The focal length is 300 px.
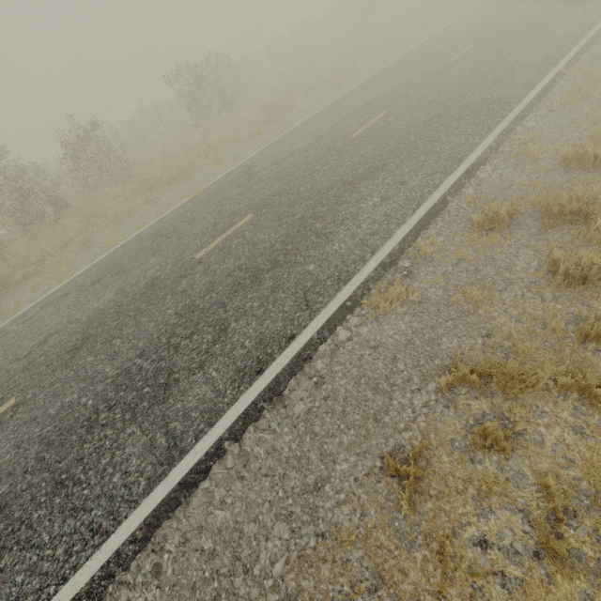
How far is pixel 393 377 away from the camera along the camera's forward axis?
386 cm

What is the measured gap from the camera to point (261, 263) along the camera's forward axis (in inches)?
234

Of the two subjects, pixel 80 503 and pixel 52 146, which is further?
pixel 52 146

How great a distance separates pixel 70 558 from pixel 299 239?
5578 millimetres

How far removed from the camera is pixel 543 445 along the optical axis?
9.68 feet

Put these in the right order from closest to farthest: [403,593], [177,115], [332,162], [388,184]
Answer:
[403,593]
[388,184]
[332,162]
[177,115]

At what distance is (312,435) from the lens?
3.67 metres

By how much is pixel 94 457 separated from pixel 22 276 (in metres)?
8.40

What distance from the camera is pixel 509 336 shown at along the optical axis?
3.78 m

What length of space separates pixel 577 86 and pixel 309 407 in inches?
404

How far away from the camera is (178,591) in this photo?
3.02 meters

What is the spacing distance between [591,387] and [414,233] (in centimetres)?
334

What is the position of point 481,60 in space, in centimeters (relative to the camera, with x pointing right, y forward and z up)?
(606, 1007, 804)

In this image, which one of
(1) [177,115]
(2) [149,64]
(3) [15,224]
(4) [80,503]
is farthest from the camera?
(2) [149,64]

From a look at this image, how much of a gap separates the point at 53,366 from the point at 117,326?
4.30 feet

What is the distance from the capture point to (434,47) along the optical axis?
13023 mm

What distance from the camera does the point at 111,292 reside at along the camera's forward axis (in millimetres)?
6895

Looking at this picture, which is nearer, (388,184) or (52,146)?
(388,184)

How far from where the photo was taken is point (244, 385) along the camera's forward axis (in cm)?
424

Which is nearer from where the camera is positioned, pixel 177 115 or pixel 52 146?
pixel 177 115

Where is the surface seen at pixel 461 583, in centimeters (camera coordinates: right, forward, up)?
(134, 250, -235)

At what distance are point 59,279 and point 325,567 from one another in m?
9.83
